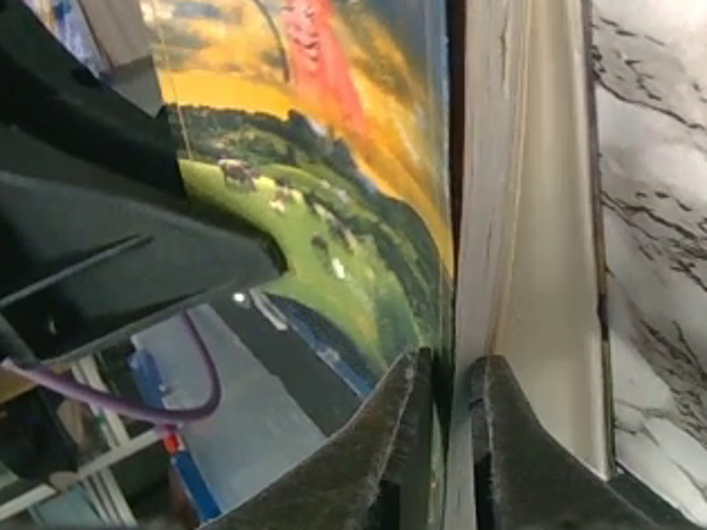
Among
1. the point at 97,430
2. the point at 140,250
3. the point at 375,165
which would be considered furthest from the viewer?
the point at 97,430

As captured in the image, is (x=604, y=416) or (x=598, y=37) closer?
(x=598, y=37)

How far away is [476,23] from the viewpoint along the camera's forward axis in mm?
126

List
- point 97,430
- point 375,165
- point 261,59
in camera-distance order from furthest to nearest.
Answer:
point 97,430 → point 261,59 → point 375,165

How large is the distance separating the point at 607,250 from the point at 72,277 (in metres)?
0.17

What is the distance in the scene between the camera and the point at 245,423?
542 millimetres

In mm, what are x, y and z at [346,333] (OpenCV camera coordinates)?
(-1, 18, 234)

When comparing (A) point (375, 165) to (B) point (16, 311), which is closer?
(A) point (375, 165)

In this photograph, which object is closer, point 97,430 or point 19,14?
point 19,14

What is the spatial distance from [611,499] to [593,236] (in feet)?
0.23

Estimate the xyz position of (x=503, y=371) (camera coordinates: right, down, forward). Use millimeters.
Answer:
(23, 16, 132)

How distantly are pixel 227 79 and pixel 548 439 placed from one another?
143 mm

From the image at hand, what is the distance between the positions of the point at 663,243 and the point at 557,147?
0.02 m

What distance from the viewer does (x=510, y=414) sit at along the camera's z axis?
11.0 cm

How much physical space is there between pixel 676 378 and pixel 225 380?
0.42 m

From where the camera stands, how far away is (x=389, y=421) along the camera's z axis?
0.367 ft

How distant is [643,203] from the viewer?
0.430 feet

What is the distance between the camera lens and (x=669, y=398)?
0.15 m

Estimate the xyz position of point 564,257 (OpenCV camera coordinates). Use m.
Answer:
(0.036, -0.001, 0.148)

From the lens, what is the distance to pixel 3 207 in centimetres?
25.6

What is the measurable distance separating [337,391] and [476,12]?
22.1 cm

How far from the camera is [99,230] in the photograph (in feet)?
0.82

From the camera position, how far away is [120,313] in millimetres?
269
